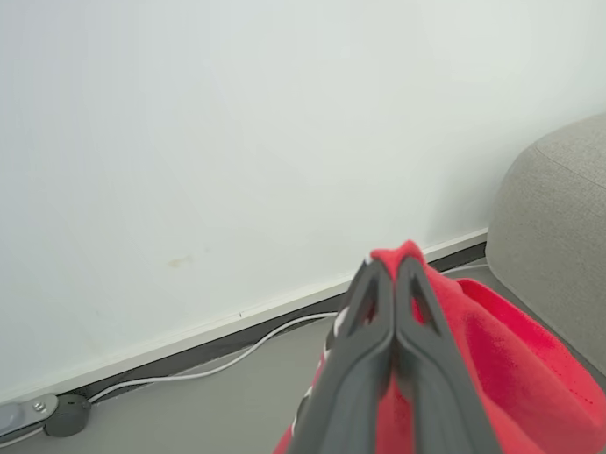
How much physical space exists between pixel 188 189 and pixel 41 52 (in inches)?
7.25

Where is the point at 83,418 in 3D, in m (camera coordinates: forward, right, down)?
(0.595, -0.283, 0.251)

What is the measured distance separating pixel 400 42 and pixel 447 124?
0.475ft

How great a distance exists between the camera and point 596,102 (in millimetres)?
666

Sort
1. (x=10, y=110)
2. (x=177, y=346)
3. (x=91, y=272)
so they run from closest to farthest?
(x=10, y=110), (x=91, y=272), (x=177, y=346)

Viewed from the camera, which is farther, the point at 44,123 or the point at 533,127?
the point at 533,127

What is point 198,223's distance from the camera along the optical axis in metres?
0.56

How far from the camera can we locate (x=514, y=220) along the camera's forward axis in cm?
52.7

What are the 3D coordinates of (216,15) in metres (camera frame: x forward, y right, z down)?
(0.447, -0.082, -0.206)

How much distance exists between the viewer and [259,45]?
47.3cm

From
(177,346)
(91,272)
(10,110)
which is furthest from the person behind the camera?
(177,346)

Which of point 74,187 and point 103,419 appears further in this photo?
point 103,419

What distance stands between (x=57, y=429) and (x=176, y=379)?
0.489 ft

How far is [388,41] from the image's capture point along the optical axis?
20.22 inches

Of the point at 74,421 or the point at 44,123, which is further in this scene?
the point at 74,421

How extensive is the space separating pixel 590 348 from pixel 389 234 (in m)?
0.32

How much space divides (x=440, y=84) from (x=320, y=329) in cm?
40.2

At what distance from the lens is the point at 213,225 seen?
565 mm

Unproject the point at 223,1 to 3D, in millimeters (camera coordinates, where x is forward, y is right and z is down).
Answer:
(443, -75, -218)

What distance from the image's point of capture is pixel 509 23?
0.55 meters

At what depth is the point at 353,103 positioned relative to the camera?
0.54 meters

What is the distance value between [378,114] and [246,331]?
1.199ft

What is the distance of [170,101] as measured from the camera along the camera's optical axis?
18.71 inches
